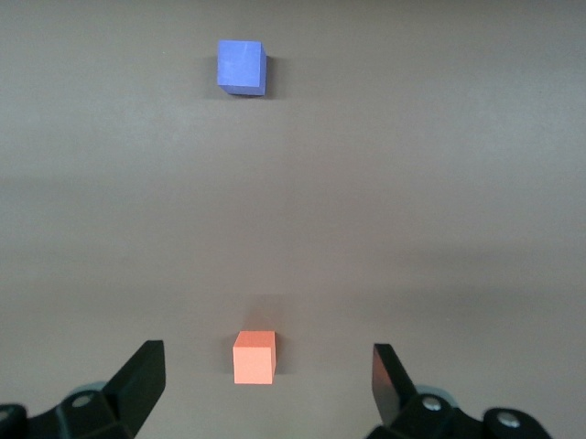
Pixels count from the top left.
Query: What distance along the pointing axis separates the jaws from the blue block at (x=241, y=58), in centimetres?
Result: Still 34.8 centimetres.
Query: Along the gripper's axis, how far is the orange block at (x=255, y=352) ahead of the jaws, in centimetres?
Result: Estimated 36.7 centimetres.
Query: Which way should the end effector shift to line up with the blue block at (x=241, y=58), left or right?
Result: For the blue block at (x=241, y=58), it's left.
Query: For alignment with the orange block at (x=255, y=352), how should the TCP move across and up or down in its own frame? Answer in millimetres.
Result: Go 48 millimetres left and 189 millimetres down.
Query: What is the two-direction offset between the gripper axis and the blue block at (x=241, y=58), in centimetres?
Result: Move 6.0 centimetres left and 24.2 centimetres up.
